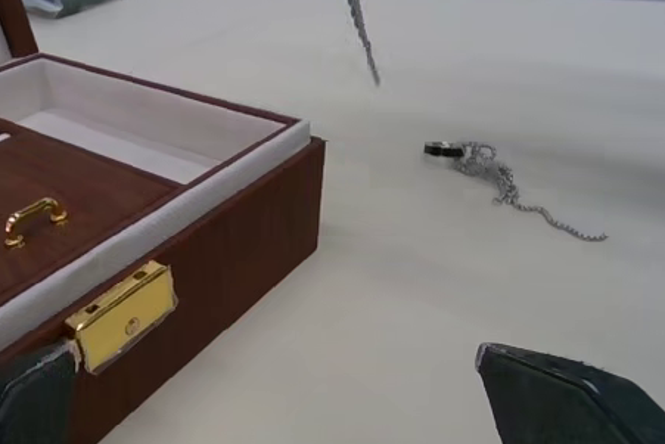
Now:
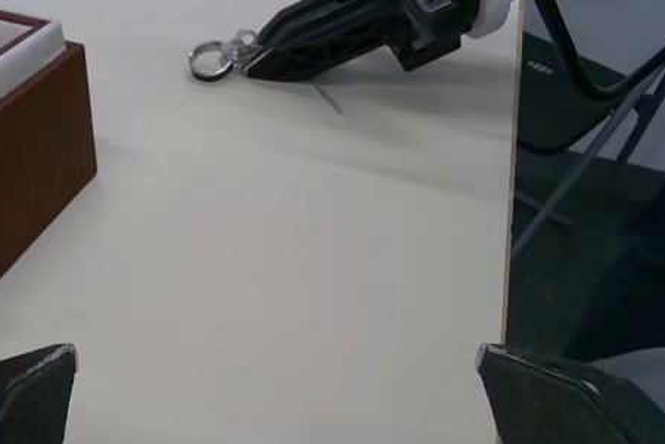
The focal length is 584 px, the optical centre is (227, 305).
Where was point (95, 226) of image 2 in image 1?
[311, 296]
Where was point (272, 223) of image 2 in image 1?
[482, 315]
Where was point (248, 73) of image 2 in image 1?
[470, 169]
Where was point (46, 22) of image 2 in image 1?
[297, 121]
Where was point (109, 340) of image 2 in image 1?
[314, 399]
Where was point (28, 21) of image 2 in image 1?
[284, 119]
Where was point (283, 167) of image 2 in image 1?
[499, 262]
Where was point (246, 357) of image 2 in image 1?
[444, 439]
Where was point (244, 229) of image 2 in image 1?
[452, 317]
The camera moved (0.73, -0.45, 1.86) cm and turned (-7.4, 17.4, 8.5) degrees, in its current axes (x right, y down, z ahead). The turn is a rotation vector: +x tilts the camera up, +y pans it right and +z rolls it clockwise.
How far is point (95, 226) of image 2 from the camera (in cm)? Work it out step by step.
Match in image 1: (311, 296)
Lens distortion: small
Without the rotation = (311, 296) rotated by (7.4, -17.4, -8.5) degrees = (125, 220)
Shift in x = 125 - 95 = 30 px
Pixels from centre = 125 - 227 = -102 px
Depth = (focal length × move right - pixels from centre × move ahead) / shift = (584 × 0.73 - (-102) × 1.86) / 30 = (426.32 - (-189.72)) / 30 = 616.04 / 30 = 20.5 cm
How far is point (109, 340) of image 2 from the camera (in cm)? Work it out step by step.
Match in image 1: (314, 399)
Lens distortion: small
Without the rotation = (314, 399) rotated by (7.4, -17.4, -8.5) degrees = (143, 322)
Shift in x = 143 - 109 = 34 px
Pixels from centre = 143 - 227 = -84 px
Depth = (focal length × move right - pixels from centre × move ahead) / shift = (584 × 0.73 - (-84) × 1.86) / 34 = (426.32 - (-156.24)) / 34 = 582.56 / 34 = 17.1 cm
